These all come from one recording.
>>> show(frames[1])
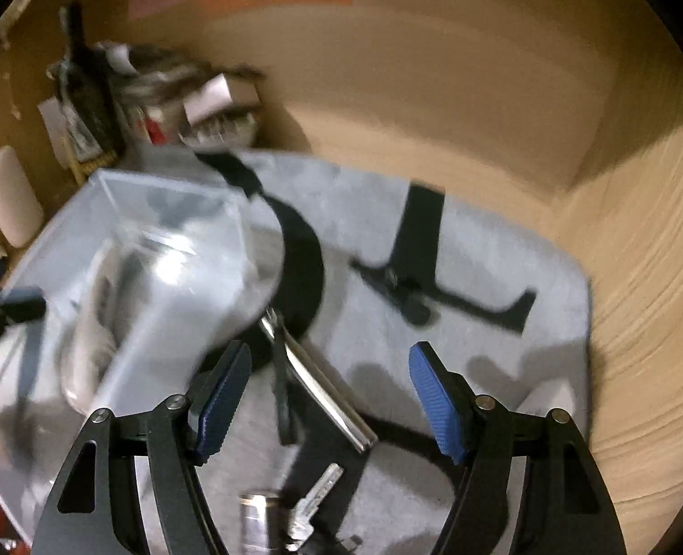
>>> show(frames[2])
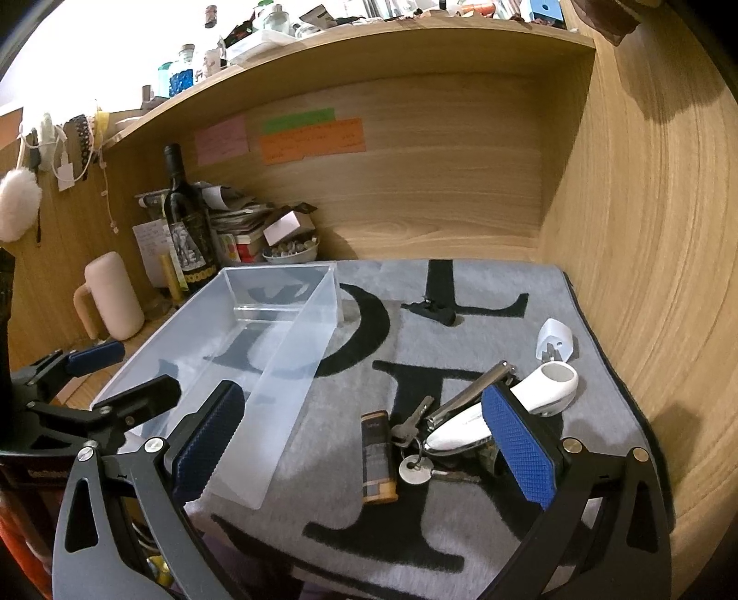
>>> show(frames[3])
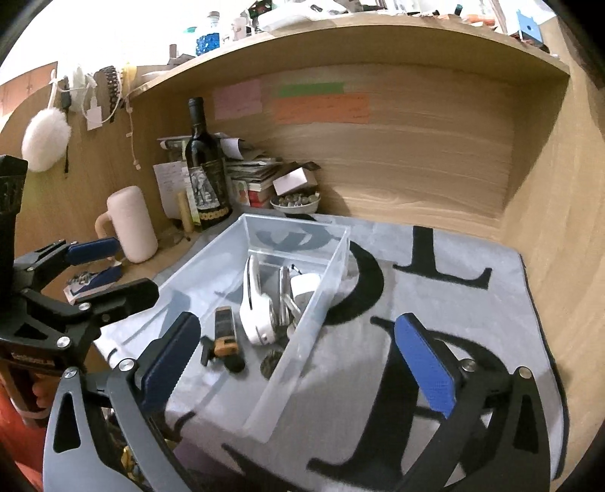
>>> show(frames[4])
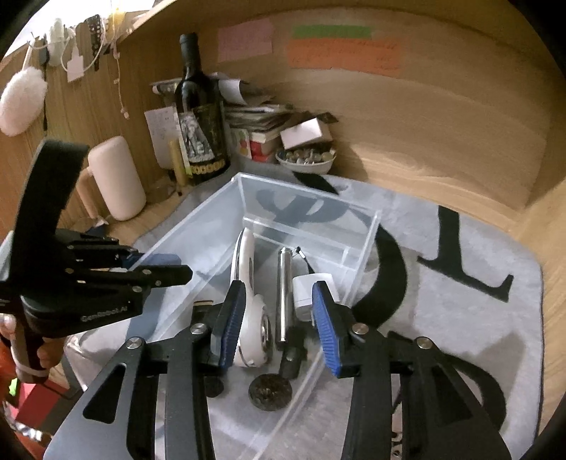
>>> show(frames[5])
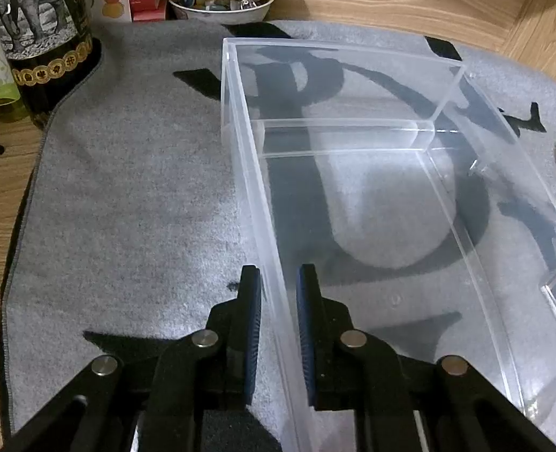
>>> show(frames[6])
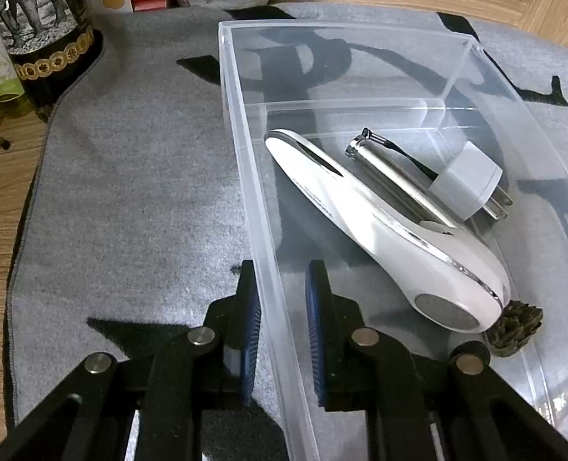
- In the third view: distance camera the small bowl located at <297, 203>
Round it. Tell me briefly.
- I'd say 46 cm.
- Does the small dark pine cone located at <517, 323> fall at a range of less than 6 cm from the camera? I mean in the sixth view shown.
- Nope
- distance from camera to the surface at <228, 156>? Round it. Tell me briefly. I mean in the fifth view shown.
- Somewhere near 20 cm.
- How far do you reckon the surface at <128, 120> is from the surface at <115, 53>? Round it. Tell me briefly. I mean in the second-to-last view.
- About 7 cm, straight-line.
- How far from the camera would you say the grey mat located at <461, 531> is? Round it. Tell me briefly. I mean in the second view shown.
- The depth is 13 cm.
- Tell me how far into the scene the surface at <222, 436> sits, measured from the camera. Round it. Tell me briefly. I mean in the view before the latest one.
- I'd estimate 13 cm.
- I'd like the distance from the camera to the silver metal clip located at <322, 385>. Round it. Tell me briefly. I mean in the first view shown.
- It's roughly 16 cm from the lens.
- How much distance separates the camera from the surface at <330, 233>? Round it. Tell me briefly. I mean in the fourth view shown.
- About 23 cm.
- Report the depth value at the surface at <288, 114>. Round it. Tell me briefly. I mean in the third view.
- 45 cm, roughly.
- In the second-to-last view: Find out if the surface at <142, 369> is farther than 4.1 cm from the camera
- Yep
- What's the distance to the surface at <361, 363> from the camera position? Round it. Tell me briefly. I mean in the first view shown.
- It's about 17 cm away.
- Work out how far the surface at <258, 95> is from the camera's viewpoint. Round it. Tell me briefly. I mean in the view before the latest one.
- Maybe 18 cm.
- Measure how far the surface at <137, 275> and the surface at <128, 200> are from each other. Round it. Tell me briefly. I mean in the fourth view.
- I get 28 cm.
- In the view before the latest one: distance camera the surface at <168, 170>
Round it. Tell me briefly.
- Looks like 19 cm.
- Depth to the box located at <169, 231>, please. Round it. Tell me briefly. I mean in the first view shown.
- Around 20 cm.
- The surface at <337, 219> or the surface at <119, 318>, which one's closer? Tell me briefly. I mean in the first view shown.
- The surface at <119, 318>, by the look of it.
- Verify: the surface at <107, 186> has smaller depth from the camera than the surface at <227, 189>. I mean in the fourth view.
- Nope
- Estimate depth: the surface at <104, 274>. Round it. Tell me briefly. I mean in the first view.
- The surface at <104, 274> sits about 16 cm away.
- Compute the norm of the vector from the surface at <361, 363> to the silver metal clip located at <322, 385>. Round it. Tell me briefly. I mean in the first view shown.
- They're about 3 cm apart.
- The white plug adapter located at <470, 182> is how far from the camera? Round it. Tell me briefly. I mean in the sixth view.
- The depth is 16 cm.
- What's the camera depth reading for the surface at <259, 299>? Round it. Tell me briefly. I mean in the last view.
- Roughly 9 cm.
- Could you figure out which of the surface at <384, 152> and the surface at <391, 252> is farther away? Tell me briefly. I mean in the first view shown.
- The surface at <384, 152> is the more distant one.
